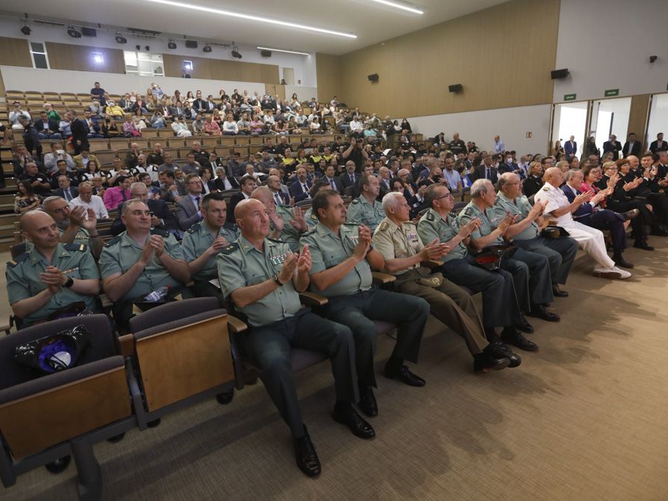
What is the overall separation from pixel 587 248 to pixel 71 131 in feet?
31.7

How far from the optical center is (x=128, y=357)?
1.58 m

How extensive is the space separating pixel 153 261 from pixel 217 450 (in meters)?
1.25

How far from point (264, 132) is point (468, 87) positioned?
22.6 feet

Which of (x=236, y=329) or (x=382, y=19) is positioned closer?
(x=236, y=329)

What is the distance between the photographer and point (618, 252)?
4194 mm

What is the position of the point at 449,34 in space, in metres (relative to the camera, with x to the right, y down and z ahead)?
(3.88, -7.24, 12.72)

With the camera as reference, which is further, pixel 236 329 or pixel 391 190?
pixel 391 190

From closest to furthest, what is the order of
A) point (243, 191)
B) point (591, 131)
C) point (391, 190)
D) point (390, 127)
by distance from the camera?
1. point (243, 191)
2. point (391, 190)
3. point (591, 131)
4. point (390, 127)

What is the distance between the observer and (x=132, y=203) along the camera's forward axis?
248cm

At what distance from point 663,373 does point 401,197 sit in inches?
74.5

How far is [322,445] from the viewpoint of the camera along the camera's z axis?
1834mm

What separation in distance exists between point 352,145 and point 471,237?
5.63 meters

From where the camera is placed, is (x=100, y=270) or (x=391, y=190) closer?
(x=100, y=270)

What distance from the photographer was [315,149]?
10443mm

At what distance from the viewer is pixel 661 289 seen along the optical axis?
351 centimetres

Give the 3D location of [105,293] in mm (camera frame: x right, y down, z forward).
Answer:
(-1359, 255, 2280)

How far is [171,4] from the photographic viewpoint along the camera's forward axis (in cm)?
1013

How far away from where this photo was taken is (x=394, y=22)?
12.5m

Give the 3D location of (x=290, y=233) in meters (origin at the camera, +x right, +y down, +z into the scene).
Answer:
(-0.40, -0.16, 3.48)

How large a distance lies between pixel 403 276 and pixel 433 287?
204mm

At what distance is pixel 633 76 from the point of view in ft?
30.2

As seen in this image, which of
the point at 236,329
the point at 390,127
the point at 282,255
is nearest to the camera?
the point at 236,329
